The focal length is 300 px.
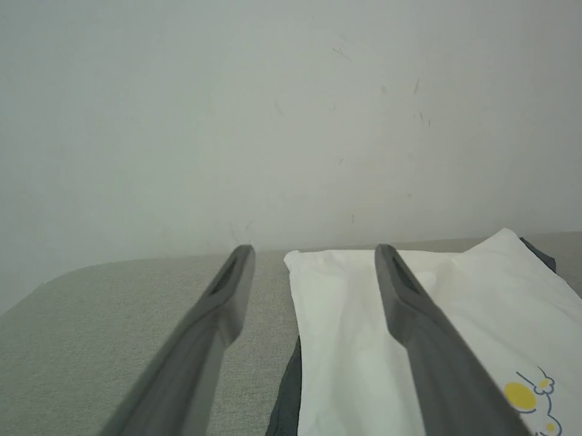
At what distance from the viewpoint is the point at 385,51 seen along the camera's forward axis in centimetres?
48.9

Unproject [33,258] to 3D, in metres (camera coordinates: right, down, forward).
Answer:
(-0.528, 0.083, 0.656)

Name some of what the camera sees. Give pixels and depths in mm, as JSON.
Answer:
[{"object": "pale scuffed wall", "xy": [327, 121], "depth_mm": 539}]

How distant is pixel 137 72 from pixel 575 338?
678 mm

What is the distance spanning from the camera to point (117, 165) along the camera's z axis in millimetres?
575

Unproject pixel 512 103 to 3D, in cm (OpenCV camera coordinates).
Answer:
(42.1, -22.0, 51.7)

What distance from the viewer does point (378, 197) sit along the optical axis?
598 millimetres

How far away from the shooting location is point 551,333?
0.850 feet

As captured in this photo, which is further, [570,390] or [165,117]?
[165,117]

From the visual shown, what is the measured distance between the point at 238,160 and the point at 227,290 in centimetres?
50.9

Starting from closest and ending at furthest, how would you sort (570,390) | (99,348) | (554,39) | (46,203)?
(570,390), (99,348), (554,39), (46,203)

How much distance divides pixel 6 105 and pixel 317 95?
52.4cm

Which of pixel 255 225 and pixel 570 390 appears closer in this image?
pixel 570 390

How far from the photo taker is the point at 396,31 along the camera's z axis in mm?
474

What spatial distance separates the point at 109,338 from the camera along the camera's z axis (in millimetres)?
347

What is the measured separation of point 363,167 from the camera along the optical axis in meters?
0.573

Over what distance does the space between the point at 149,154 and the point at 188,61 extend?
0.179 meters

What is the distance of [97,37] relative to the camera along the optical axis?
48.4 cm
